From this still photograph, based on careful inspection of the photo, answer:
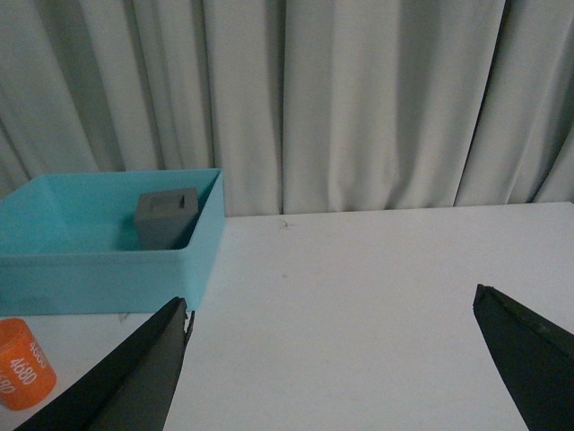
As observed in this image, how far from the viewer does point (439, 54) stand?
0.508 meters

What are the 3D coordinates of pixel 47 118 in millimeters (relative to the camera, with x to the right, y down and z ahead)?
(-378, -159, 558)

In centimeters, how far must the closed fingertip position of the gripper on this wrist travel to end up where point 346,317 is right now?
36.8

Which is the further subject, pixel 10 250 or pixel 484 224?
pixel 484 224

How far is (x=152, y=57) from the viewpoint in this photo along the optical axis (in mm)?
502

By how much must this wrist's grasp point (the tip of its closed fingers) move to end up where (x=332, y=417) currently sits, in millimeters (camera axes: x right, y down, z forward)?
(35, 168, 240)

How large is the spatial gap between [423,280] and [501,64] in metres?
0.335

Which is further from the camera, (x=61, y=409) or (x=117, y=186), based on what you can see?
(x=117, y=186)

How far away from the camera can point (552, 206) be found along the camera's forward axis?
2.177ft

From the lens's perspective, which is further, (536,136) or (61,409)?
(536,136)

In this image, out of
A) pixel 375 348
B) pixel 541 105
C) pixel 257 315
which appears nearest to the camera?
pixel 375 348

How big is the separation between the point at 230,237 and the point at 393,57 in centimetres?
38.1

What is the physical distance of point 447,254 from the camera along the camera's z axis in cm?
55.2

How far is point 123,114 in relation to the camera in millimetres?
545

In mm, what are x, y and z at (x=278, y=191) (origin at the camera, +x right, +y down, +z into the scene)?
(-17, -51, 654)

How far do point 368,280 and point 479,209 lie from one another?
306mm

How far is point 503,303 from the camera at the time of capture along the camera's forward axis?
0.089 metres

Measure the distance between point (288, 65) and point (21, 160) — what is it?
1.561 feet

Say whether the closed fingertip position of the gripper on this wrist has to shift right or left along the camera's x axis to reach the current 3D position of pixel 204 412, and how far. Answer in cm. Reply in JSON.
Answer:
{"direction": "left", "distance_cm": 8.9}

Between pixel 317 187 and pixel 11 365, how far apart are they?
480 mm

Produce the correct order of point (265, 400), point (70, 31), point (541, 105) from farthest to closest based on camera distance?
point (541, 105)
point (70, 31)
point (265, 400)

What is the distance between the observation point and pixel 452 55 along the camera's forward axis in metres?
0.508

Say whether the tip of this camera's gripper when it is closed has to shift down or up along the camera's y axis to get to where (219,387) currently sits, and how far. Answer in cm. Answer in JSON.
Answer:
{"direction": "down", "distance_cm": 15.3}

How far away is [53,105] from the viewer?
549 millimetres

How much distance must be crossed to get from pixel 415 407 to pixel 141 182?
1.679 ft

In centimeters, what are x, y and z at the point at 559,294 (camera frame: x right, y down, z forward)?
(36.1, 9.9, 47.0)

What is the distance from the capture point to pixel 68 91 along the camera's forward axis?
0.549m
